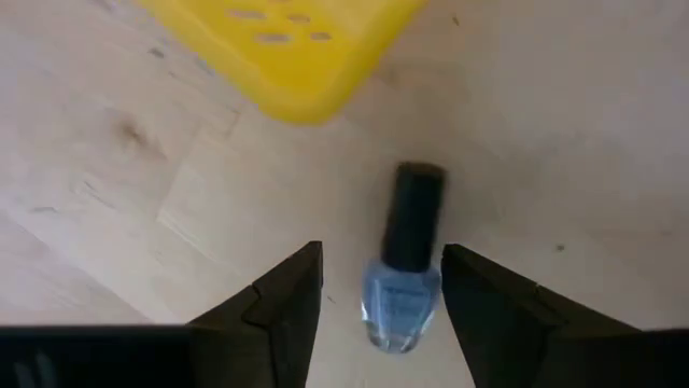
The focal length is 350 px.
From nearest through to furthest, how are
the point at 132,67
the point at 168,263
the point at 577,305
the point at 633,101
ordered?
the point at 577,305 < the point at 633,101 < the point at 132,67 < the point at 168,263

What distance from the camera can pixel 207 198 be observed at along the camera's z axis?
0.445 ft

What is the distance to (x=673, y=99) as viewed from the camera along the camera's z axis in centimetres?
9.3

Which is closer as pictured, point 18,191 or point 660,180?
point 660,180

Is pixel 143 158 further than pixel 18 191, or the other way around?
pixel 18 191

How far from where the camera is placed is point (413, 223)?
0.112 m

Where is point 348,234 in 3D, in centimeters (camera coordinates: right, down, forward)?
(0.1, 1.4, 12.7)

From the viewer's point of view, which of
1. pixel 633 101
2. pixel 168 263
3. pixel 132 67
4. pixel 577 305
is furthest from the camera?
pixel 168 263

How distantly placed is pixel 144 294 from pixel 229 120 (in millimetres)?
95

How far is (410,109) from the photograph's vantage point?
109mm

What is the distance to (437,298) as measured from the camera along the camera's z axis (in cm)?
11.7

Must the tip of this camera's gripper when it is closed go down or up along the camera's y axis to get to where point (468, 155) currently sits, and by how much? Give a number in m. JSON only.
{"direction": "up", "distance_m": 0.031}

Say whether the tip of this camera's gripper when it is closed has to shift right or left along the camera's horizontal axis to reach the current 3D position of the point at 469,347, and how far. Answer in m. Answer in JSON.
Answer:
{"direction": "right", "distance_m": 0.020}

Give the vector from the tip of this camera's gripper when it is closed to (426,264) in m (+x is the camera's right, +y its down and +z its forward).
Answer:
(0.016, 0.004, 0.005)

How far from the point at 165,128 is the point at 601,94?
144 mm

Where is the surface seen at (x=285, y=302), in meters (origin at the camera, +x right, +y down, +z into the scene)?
(-0.012, 0.020, 0.066)

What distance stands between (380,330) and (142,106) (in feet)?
0.393

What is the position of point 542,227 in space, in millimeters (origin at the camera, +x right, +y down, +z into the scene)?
(62, 10, 110)

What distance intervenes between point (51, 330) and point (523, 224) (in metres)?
0.116

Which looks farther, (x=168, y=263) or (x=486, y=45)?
(x=168, y=263)

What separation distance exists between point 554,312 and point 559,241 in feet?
0.188

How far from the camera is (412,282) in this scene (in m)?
0.114

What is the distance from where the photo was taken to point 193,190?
0.136 m

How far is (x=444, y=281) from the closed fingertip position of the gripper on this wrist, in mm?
21

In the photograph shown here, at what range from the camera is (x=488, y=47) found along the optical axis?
0.099m

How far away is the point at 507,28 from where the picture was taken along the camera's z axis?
3.82 inches

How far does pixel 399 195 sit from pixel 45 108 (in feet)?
0.483
